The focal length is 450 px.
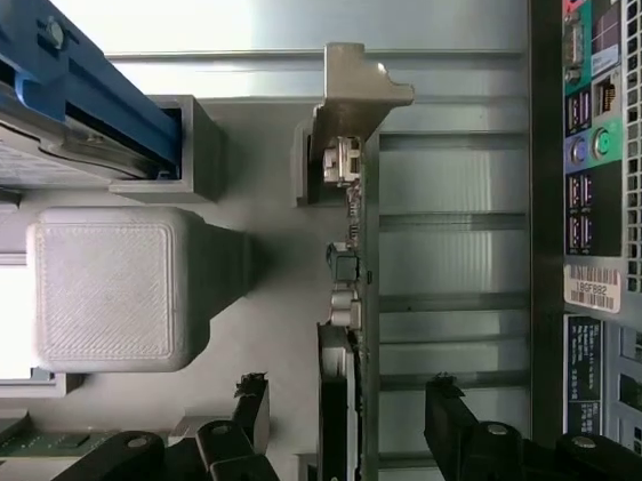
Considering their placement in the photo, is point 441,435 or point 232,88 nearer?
point 441,435

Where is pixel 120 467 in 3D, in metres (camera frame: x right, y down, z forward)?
(-0.039, 0.044, 0.084)

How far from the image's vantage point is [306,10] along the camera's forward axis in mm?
221

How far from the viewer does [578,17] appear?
0.630 ft

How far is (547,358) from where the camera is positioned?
0.674 feet

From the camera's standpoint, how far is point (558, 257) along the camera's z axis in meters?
0.20

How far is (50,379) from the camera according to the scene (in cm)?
19.9

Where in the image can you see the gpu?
[340, 378]

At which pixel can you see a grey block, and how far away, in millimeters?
(107, 288), 74 millimeters

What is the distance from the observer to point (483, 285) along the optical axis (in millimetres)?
219

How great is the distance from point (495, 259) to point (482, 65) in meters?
0.09

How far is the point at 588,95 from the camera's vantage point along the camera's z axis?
18.7cm

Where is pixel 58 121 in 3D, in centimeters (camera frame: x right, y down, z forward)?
(-5.7, -2.6, 9.8)

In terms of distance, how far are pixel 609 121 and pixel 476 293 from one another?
9.2 cm

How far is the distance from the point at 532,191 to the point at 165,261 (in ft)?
0.59

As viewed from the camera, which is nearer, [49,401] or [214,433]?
[214,433]

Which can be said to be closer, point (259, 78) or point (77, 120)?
point (77, 120)

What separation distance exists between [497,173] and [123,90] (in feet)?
0.55

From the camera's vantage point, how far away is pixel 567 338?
0.673 ft
